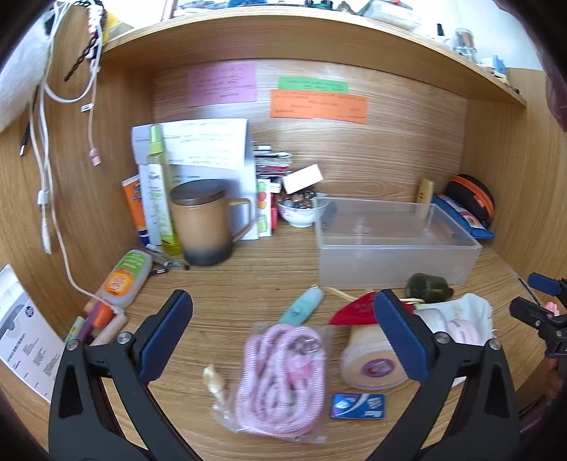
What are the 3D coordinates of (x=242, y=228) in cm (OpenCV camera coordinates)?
(-7.0, -0.1, 36.3)

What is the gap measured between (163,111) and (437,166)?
0.687 m

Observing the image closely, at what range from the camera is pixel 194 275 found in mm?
301

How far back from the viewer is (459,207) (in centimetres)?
38.2

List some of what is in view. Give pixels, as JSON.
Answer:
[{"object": "bagged pink cord", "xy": [284, 376]}]

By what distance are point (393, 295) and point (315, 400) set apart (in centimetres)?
11.0

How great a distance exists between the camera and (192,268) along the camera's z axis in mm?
316

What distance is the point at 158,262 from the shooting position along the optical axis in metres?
0.306

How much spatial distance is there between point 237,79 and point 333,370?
49.9cm

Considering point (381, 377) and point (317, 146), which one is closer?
point (381, 377)

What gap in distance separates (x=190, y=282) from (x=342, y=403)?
0.818ft

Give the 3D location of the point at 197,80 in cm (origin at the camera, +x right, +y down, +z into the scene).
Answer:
(-17.9, -31.1, 35.1)

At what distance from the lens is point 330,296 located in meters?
0.272

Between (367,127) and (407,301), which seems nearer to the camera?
(407,301)

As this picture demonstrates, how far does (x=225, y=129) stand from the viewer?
259mm

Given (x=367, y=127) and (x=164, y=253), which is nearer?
(x=164, y=253)

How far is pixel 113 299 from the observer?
211mm

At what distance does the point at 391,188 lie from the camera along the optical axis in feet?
1.603
